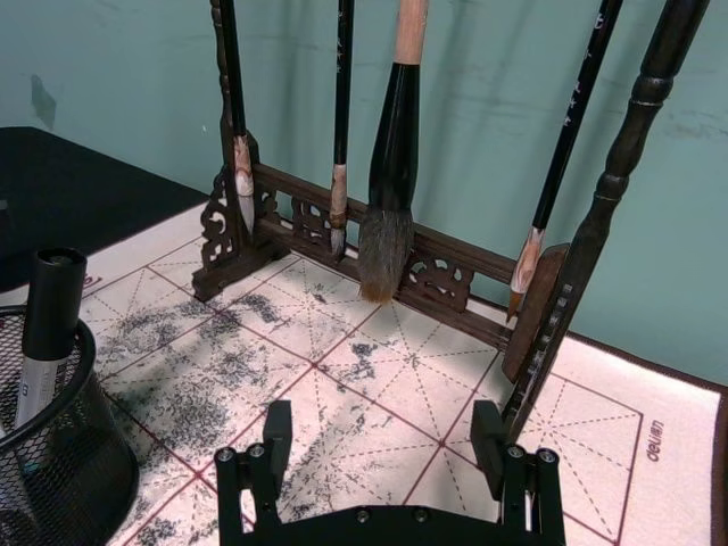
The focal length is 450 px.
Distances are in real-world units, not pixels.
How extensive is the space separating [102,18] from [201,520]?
1.723ft

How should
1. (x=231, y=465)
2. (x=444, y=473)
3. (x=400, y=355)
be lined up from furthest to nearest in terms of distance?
1. (x=400, y=355)
2. (x=444, y=473)
3. (x=231, y=465)

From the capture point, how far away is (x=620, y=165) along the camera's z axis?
0.606ft

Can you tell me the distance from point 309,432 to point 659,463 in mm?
207

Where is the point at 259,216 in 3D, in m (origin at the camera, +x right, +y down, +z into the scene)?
(-0.079, -0.044, 0.347)

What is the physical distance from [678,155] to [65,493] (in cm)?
36.6

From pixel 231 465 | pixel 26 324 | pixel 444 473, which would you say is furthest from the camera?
pixel 444 473

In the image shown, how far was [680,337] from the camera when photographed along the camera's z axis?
0.312 m

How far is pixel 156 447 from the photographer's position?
25.4 cm

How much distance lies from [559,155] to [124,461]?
25.4 cm

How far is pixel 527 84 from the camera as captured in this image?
0.977 ft

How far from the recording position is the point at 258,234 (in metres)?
0.353

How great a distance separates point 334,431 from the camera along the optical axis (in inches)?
10.60

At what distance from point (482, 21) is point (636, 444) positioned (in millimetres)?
286

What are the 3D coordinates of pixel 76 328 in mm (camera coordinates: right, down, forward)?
(-127, 25, 198)

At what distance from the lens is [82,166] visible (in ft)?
1.853

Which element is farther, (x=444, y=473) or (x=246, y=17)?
(x=246, y=17)

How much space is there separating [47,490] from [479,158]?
320 millimetres

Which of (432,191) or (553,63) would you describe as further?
(432,191)

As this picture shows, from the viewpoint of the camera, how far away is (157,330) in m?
0.332

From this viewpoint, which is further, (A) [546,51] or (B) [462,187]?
(B) [462,187]

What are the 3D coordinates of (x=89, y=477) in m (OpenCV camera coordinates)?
(-0.121, 0.091, 0.197)

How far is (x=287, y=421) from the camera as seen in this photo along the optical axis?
0.489ft
